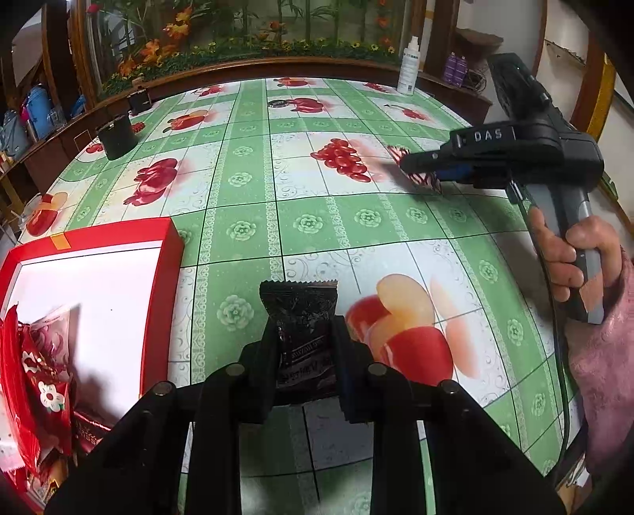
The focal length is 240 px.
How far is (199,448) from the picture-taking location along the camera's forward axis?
0.043 metres

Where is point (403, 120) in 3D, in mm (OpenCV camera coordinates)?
(165, -237, 342)

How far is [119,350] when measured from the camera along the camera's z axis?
0.372 feet

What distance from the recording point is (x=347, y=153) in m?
0.253

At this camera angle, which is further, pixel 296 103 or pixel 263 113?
pixel 296 103

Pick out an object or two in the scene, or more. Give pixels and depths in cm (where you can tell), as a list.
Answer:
- black cup (116, 136): 24.1 cm
- black snack packet (304, 317): 10.7 cm
- white spray bottle (408, 66): 41.8 cm
- bench (245, 205): 19.5 cm
- red box (169, 253): 14.0 cm
- pink sleeve (607, 376)

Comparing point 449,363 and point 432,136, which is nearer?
point 449,363

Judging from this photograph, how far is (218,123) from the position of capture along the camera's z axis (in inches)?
11.98

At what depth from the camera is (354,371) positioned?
0.078 metres

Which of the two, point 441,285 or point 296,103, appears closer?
point 441,285

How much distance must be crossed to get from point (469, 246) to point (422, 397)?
16.4 cm

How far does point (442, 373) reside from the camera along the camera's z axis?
118 mm

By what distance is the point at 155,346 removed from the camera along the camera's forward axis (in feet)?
0.345

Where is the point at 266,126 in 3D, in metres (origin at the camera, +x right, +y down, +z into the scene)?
(-0.054, -0.182, 0.294)

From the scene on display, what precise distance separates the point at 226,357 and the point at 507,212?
0.322m

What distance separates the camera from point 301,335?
0.346ft

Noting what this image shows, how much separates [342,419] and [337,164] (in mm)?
222

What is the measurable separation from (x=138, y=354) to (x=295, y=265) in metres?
0.119
